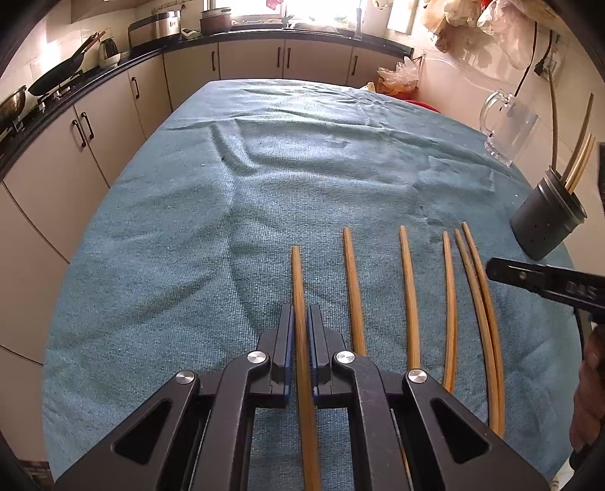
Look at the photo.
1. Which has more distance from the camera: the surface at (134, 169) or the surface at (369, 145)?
The surface at (369, 145)
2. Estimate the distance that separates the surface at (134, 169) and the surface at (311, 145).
7.5 inches
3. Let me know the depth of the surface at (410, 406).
2.2 inches
